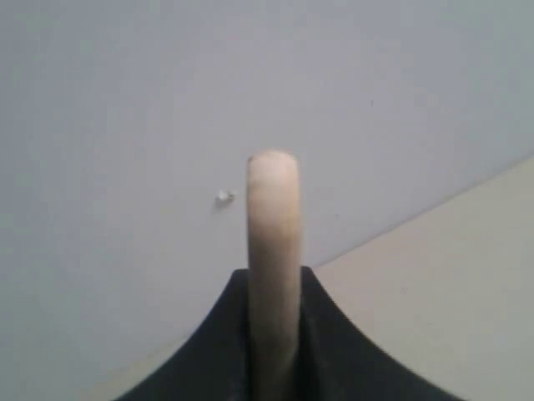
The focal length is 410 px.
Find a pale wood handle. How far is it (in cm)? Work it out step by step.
Location: (273, 188)
Edge pixels: (249, 276), (300, 275)
Apparent size = sqrt((300 - 249)^2 + (276 - 275)^2) = 51 px
True size ≈ 1.1 cm
Depth = focal length * true size / apparent size = 410 * 1.1 / 51 = 8.8 cm
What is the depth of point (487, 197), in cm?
37.3
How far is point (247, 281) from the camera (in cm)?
10.6
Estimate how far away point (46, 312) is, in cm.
51.6
